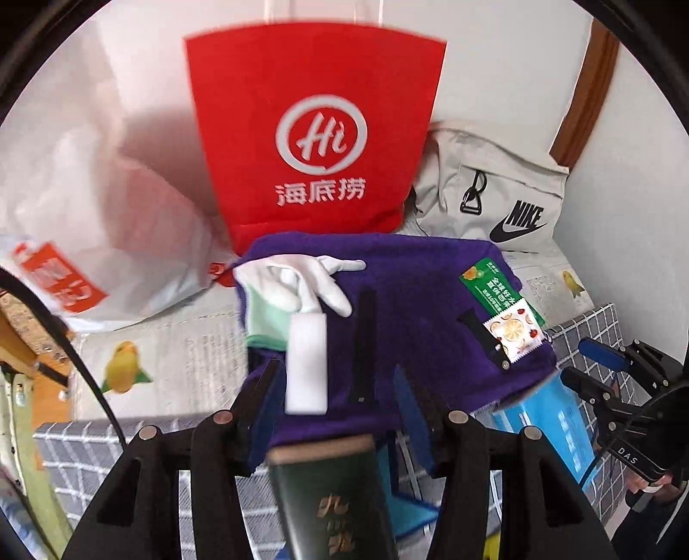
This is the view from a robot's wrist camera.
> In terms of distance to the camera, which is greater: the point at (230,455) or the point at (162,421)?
the point at (162,421)
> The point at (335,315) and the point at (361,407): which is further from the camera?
the point at (335,315)
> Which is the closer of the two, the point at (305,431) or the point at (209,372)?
the point at (305,431)
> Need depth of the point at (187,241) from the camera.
0.243 metres
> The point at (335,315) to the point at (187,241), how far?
0.181 metres
